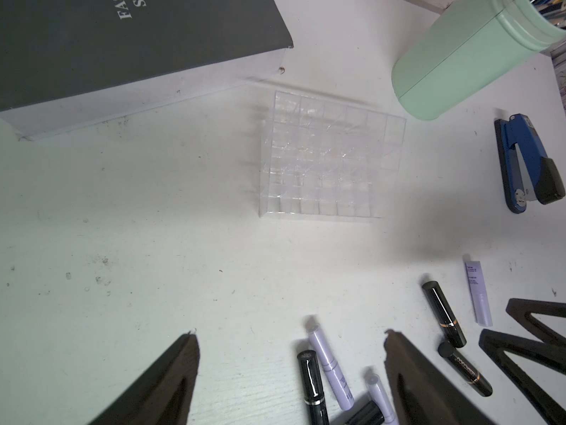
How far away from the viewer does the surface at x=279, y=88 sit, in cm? about 29.6 centimeters
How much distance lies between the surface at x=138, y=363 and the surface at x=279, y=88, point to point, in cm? about 30.4 centimeters
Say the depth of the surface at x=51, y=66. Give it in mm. about 194 millimeters
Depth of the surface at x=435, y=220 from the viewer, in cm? about 33.2 centimeters
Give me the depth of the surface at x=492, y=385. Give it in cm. about 31.6 centimeters
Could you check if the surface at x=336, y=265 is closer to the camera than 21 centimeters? no
